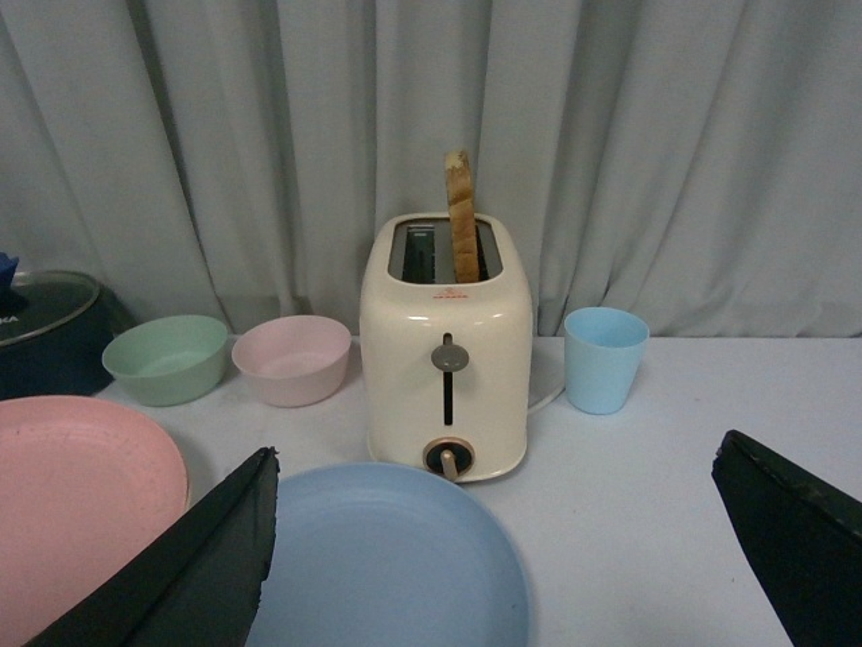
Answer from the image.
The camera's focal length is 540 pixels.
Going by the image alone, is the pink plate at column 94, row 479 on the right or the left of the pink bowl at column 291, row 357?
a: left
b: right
a: left
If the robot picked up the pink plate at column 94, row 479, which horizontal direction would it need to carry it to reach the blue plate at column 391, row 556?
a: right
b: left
a: right
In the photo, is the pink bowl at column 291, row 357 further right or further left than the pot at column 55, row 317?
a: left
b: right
b: right
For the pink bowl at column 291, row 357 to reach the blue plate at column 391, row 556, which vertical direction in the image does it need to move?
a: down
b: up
a: down
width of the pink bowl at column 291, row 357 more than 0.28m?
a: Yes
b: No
b: No
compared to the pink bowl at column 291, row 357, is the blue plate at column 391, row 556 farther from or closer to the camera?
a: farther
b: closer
b: closer
